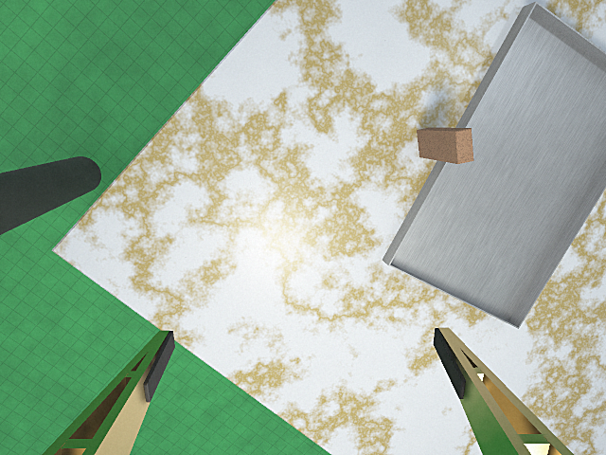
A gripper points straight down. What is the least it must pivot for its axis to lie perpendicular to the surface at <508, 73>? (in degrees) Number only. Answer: 0
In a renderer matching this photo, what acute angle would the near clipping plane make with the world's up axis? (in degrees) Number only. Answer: 74
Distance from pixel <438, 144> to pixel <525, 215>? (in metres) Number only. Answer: 0.189
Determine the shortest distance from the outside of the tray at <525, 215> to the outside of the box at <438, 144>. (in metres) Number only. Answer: 0.009
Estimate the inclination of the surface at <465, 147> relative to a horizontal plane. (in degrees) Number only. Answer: 0
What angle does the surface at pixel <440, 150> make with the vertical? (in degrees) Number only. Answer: 0
